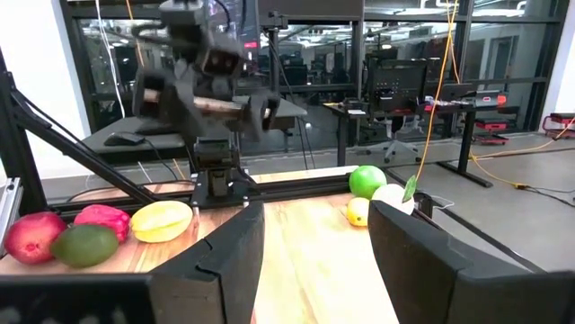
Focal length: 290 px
Operator: Need depth of the point at (69, 92) from the camera.
Robot: Approx. 286 cm
Operator: Depth to the point at (364, 155), please.
Robot: Approx. 362 cm
Operator: Out of the point at (139, 16) and the point at (490, 83), which one is the farther away?
Robot: The point at (490, 83)
Operator: Let me know the depth of the point at (108, 71).
Robot: Approx. 311 cm
Operator: What distance separates the point at (310, 94) from the point at (490, 83)?
Robot: Approx. 271 cm
Operator: Guess how far the point at (98, 71) is from the lens.
Robot: Approx. 309 cm
Operator: How far does the point at (108, 71) sit from the point at (69, 92)?
Robot: Approx. 44 cm
Operator: Range to the point at (310, 94)?
Robot: Approx. 362 cm
